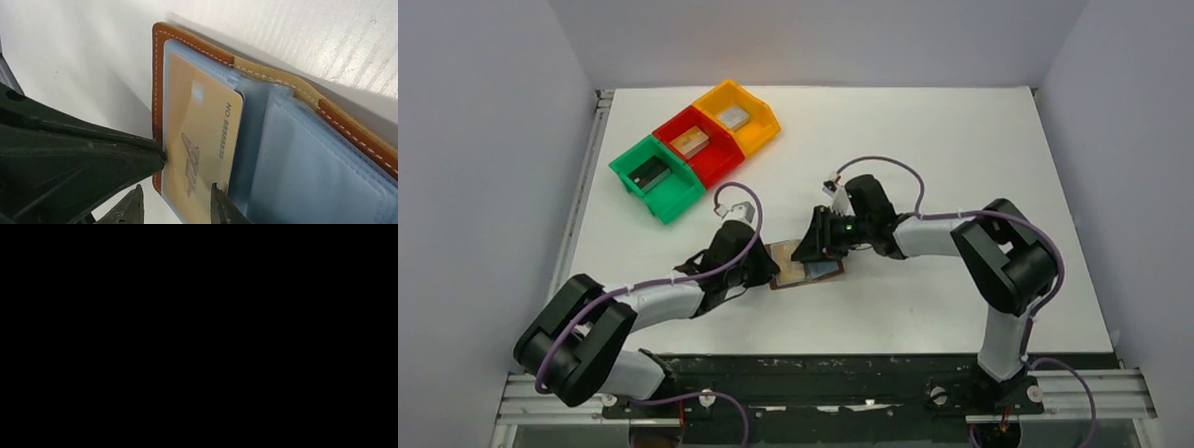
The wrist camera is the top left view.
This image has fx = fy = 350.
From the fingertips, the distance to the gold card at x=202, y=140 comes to 1.0 inches.
